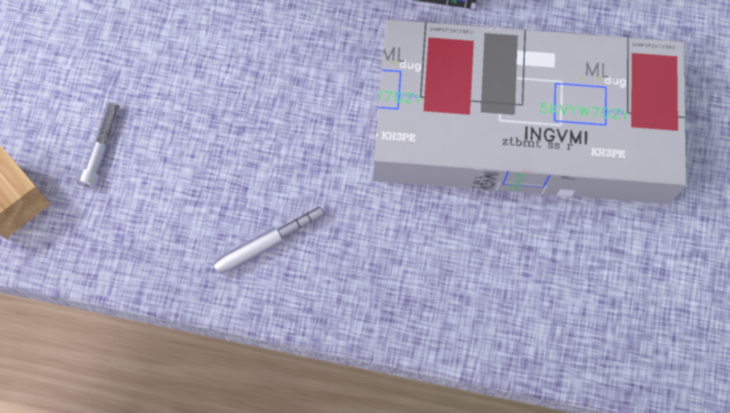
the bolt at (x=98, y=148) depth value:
0.633 m
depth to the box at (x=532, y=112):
0.613 m
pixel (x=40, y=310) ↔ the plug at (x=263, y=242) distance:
0.823 m
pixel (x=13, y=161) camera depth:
0.605 m
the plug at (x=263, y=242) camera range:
0.616 m
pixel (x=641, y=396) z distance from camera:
0.601 m
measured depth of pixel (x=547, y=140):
0.608 m
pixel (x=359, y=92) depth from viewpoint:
0.656 m
